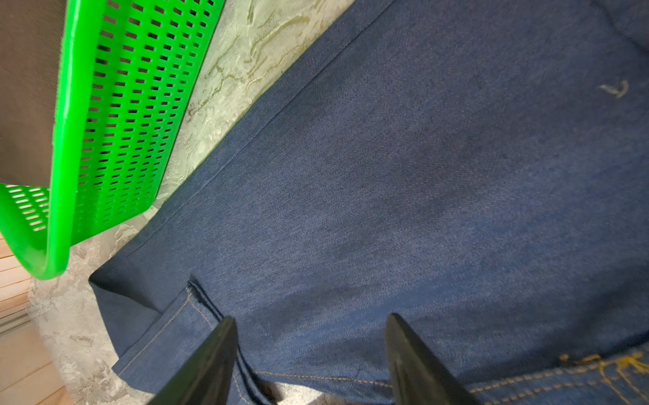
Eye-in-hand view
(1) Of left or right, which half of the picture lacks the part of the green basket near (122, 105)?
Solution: right
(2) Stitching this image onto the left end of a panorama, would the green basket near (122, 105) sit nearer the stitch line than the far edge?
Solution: no
